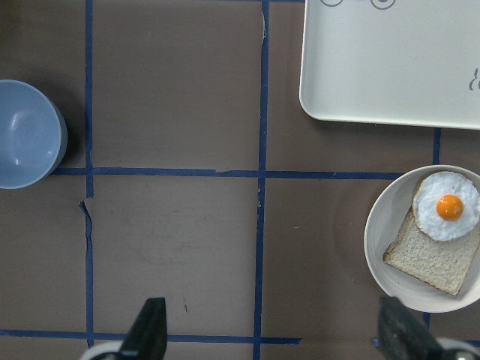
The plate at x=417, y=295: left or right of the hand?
Right.
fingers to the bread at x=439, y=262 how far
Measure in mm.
402 mm.
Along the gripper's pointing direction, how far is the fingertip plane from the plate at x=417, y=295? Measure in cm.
30.4 cm.
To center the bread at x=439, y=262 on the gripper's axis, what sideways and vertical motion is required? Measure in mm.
251 mm to the right, 87 mm down.
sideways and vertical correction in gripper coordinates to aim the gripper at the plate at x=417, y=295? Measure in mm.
225 mm to the right, 134 mm down.
